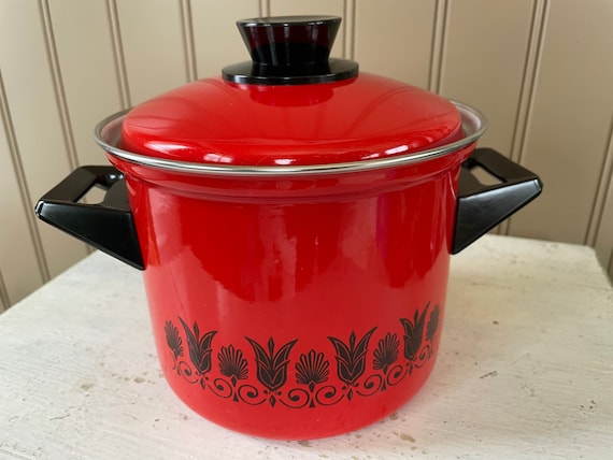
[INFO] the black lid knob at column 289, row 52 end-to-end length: 78 mm
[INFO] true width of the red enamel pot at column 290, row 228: 277 mm
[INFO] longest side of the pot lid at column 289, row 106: 194 mm
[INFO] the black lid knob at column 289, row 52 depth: 477 mm
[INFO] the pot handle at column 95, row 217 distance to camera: 480 mm
